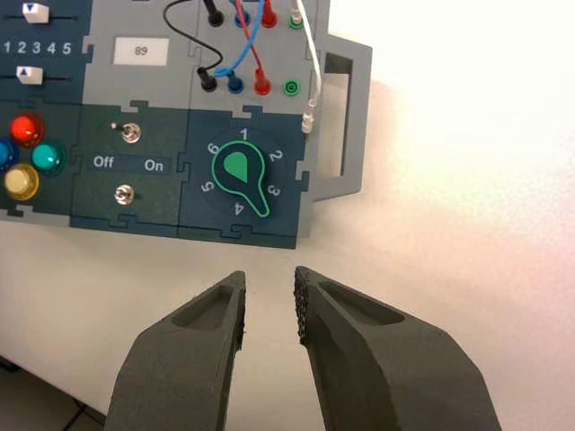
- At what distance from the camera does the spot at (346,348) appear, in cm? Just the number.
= 9.1
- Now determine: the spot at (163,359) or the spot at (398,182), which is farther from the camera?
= spot at (398,182)
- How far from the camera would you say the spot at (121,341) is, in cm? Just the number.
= 39.9
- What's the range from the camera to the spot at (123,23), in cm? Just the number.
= 32.0
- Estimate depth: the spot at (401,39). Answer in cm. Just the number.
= 39.8
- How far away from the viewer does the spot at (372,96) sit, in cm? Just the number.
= 39.7
